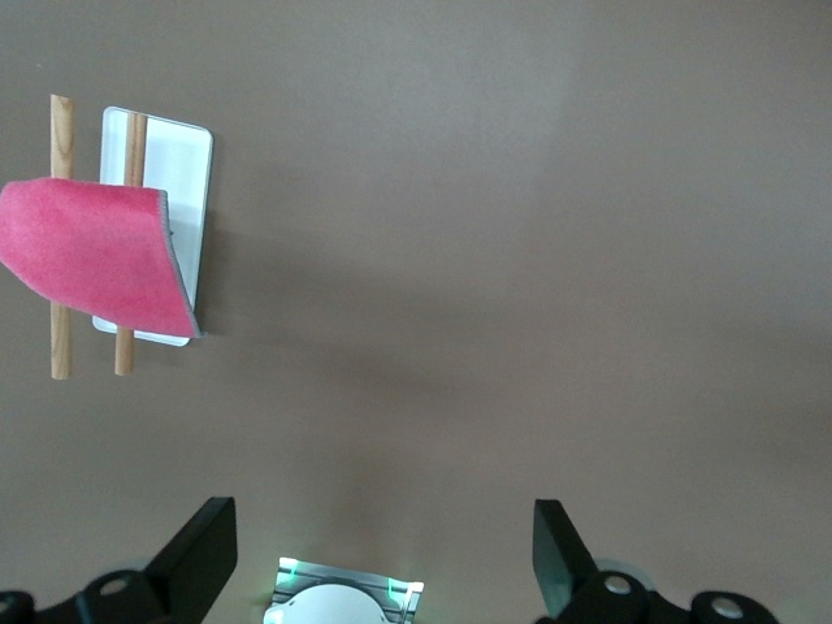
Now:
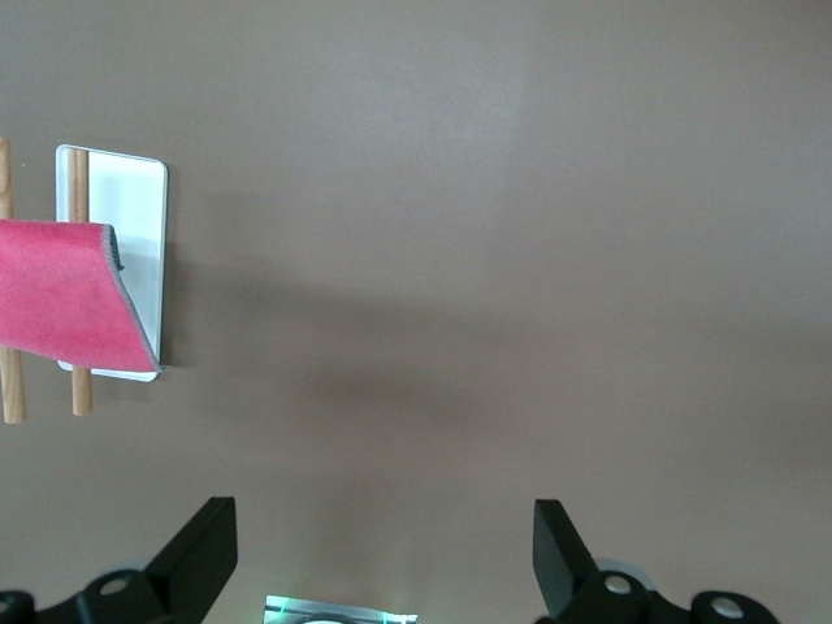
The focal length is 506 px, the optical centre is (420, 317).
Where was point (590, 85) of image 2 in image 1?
[634, 83]
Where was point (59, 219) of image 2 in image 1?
[107, 181]
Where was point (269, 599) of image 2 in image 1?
[282, 562]
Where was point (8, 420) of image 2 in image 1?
[55, 376]
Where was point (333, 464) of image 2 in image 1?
[354, 436]
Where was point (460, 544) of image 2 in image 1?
[470, 518]
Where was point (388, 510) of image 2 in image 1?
[403, 482]
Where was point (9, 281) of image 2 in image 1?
[68, 240]
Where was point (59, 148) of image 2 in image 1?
[107, 110]
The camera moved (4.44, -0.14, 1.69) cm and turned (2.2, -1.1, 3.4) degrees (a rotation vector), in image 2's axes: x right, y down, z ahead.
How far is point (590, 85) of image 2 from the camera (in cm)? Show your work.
Same point in image 1: (634, 83)
Lens distortion: small
With the camera's turn undone = (634, 83) rotated by (-2.2, 1.1, -3.4) degrees = (628, 92)
Parallax in x = 628 - 590 = 38 px
Pixels from centre = 628 - 420 = 208 px
Depth = (focal length * move right - pixels from centre * move ahead) / parallax = (506 * 4.44 - 208 * 1.69) / 38 = (2246.64 - 351.52) / 38 = 1895.12 / 38 = 49.9 cm
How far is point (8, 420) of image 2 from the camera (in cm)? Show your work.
Same point in image 1: (55, 376)
Lens distortion: small
With the camera's turn undone = (55, 376) rotated by (-2.2, 1.1, -3.4) degrees = (72, 416)
Parallax in x = 72 - 8 = 64 px
Pixels from centre = 72 - 420 = -348 px
Depth = (focal length * move right - pixels from centre * move ahead) / parallax = (506 * 4.44 - (-348) * 1.69) / 64 = (2246.64 - (-588.12)) / 64 = 2834.76 / 64 = 44.3 cm
